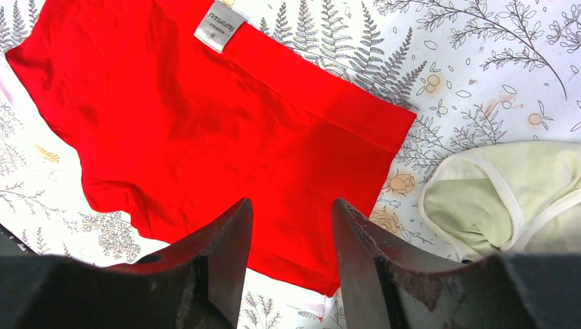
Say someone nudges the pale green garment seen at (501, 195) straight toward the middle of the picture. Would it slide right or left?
left
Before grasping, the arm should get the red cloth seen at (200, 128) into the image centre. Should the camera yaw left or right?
left
